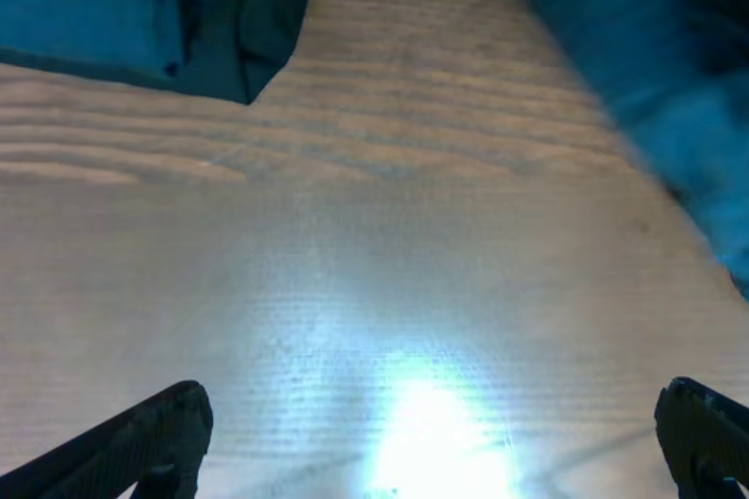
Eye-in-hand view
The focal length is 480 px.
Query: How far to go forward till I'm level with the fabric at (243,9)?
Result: about 7.7 inches
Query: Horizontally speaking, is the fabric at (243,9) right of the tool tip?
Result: nope
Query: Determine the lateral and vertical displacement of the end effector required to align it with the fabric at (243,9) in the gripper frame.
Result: 3.9 inches left / 2.8 inches up
